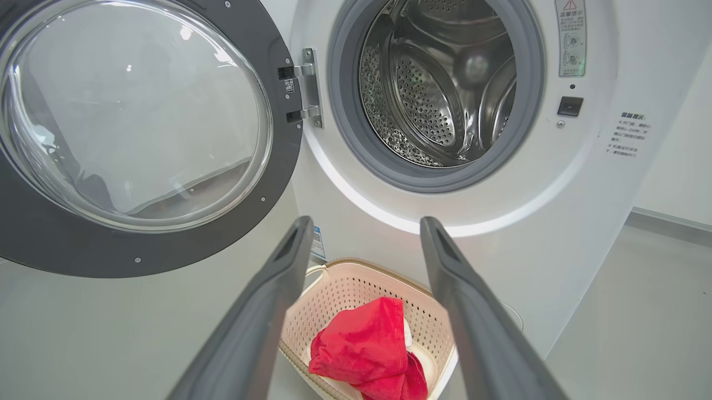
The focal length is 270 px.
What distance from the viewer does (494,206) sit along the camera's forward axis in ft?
1.35

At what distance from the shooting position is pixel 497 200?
405 mm

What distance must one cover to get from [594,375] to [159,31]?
85.4 cm

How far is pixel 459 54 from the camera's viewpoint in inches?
26.11

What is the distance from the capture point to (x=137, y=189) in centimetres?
32.4

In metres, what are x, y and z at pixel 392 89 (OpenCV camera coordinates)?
(0.109, -0.389, 0.792)

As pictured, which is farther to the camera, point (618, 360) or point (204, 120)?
point (618, 360)

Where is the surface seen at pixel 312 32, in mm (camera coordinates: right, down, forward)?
(-70, -312, 442)

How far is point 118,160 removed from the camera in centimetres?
30.5

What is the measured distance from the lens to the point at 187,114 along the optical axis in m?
0.34

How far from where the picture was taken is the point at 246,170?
40.0 centimetres

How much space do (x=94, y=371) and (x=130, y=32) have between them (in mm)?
623

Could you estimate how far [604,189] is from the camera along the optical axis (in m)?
0.31

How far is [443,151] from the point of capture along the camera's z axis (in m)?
0.79

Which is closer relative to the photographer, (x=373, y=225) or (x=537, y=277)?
(x=537, y=277)

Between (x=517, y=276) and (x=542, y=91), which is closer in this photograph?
(x=542, y=91)

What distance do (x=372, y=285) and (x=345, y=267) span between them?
0.222 ft

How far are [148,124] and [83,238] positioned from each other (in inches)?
6.30

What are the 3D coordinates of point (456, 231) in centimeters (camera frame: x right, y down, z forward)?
(17.2, 1.7, 45.8)

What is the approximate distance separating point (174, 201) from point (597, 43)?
20.36 inches

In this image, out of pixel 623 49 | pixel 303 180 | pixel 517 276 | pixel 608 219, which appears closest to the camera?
pixel 623 49

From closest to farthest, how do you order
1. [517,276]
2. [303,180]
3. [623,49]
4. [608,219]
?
[623,49] < [608,219] < [517,276] < [303,180]

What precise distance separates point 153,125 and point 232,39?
16.2cm
